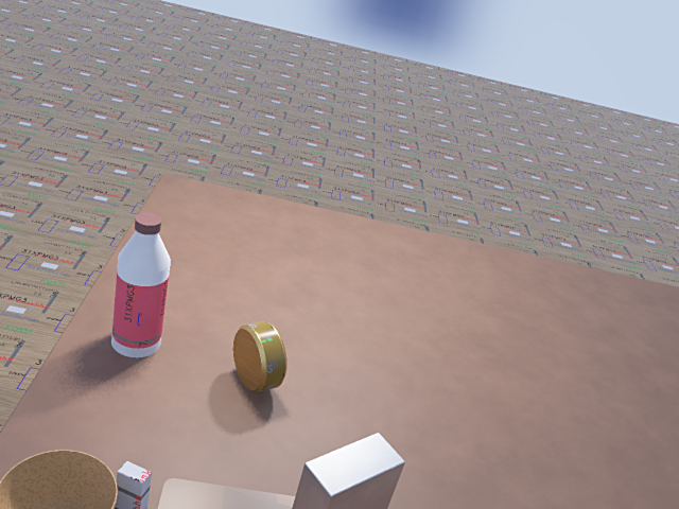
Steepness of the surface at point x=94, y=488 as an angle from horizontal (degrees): 66
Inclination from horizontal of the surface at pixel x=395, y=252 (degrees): 0
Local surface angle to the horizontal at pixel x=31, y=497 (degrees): 56
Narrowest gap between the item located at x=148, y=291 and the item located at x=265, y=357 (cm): 9.4
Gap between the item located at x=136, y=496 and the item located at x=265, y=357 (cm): 19.4
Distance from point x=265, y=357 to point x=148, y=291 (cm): 16.2
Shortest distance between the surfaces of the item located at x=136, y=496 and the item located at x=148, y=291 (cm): 21.4
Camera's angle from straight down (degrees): 60
